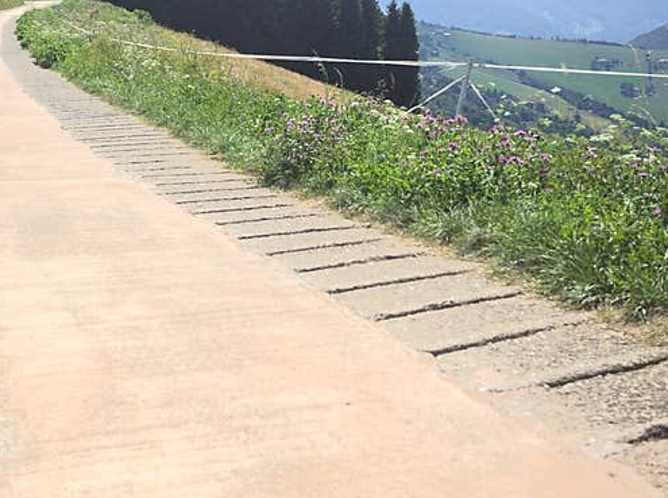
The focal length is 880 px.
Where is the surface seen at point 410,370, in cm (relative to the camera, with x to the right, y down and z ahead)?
(31, 50, 372)

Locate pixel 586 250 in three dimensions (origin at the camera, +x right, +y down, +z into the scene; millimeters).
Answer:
(1324, 3, 4785)

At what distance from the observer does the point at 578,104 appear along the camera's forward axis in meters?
6.96

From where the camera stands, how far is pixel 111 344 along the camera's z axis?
3875 millimetres

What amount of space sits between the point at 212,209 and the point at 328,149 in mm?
1406

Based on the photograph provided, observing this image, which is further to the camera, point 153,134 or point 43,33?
point 43,33

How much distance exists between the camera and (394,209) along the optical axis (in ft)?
20.4

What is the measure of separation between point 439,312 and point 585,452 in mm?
1448

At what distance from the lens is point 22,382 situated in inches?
136

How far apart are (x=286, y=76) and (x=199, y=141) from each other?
44.5 ft

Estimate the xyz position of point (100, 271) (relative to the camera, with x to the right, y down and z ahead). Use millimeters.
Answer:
(-1322, 131, 4923)

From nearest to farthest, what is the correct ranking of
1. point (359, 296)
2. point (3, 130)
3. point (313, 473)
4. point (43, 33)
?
point (313, 473) → point (359, 296) → point (3, 130) → point (43, 33)

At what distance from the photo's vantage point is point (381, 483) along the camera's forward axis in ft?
9.24

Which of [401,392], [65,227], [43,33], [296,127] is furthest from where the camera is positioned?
[43,33]

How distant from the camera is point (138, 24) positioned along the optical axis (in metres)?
33.1

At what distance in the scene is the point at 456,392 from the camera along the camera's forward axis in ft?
11.6

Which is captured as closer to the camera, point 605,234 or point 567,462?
point 567,462

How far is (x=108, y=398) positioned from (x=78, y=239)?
245 cm

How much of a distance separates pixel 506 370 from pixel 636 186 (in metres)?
2.28

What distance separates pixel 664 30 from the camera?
6.21 meters

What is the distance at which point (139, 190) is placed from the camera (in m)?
7.10

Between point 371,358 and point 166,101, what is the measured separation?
28.0ft

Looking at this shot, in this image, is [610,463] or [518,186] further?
[518,186]
